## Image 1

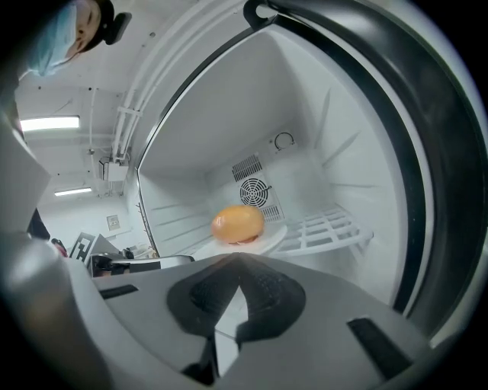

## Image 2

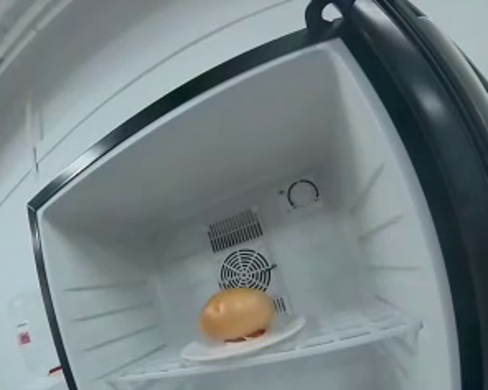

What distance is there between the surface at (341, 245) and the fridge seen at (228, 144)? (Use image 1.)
About 296 mm, straight-line.
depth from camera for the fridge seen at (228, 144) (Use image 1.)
About 283 mm.
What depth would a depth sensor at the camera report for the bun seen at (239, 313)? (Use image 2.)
252 mm or so.
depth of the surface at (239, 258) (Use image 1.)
101 mm or so.
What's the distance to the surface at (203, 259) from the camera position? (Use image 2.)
Approximately 405 mm.
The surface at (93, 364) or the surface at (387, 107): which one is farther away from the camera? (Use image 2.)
Farther: the surface at (93, 364)
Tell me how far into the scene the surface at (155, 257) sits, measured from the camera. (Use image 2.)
Maybe 431 mm.
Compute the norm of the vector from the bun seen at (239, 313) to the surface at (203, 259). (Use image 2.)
Roughly 168 mm in a straight line.
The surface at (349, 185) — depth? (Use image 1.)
The depth is 108 mm.
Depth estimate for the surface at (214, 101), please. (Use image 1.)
145 mm.
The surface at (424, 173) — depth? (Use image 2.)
154 mm, roughly.
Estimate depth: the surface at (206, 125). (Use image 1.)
Somewhere near 191 mm.
